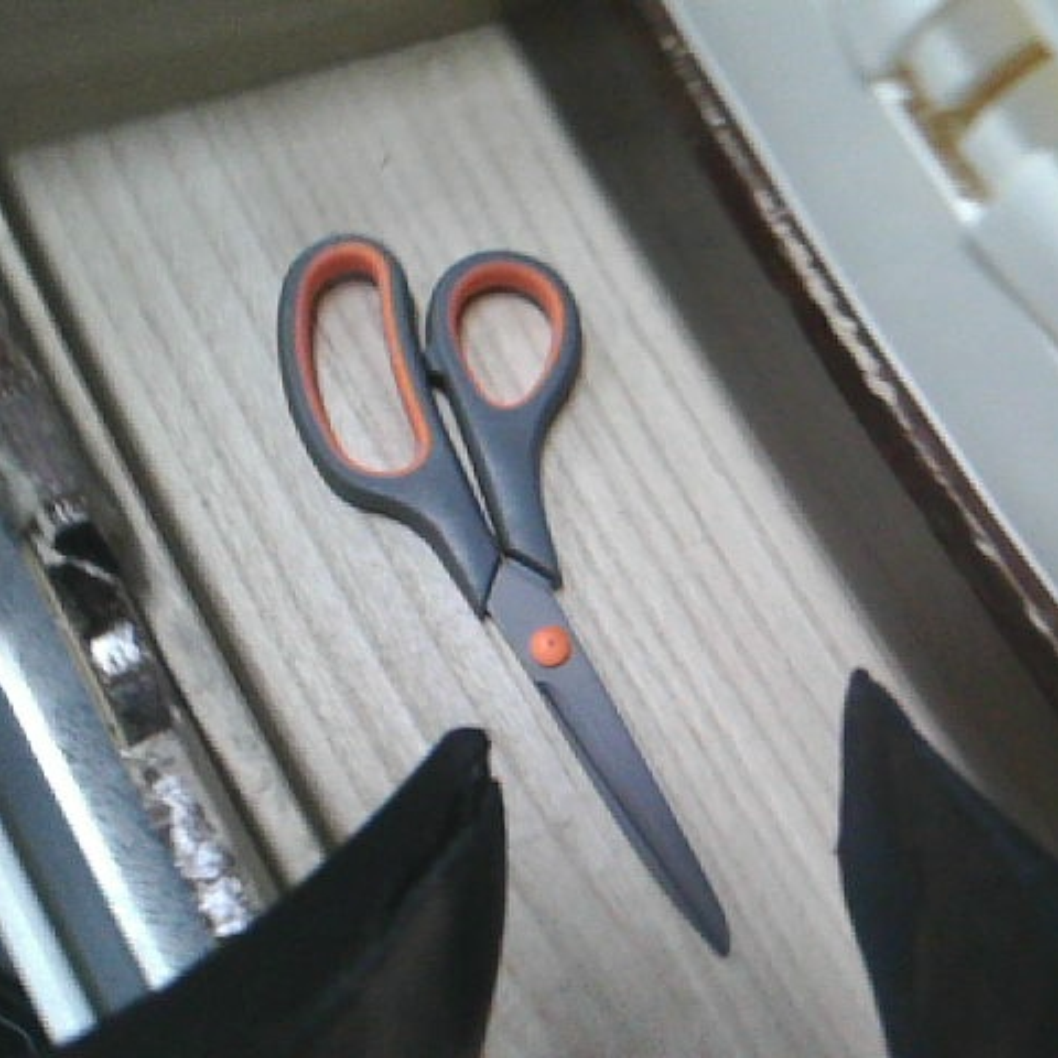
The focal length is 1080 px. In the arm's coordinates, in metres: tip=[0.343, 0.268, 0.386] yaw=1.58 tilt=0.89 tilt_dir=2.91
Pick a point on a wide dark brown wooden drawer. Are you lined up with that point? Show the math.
Wide dark brown wooden drawer: pixel (228, 441)
Where the gripper would land if lowered straight down: (506, 958)
Offset right in the picture ≈ -0.074 m
Offset up in the picture ≈ 0.113 m
Picture right, in the arm's axes = (cos(yaw), sin(yaw)) = (cos(1.58), sin(1.58)) = (-0.009, 1.000)
Picture up, in the arm's axes = (-sin(yaw), cos(yaw)) = (-1.000, -0.009)
Move = offset right × picture right + offset up × picture up = -0.074 × (-0.009, 1.000) + 0.113 × (-1.000, -0.009) = (-0.112, -0.075) m
Target = tip + move = (0.343, 0.268) + (-0.112, -0.075) = (0.231, 0.193) m
Distance to move = √((-0.112)² + (-0.075)²) = 0.135 m
Lined up (within 0.02 m)? 0.135 ≥ 0.02, so no
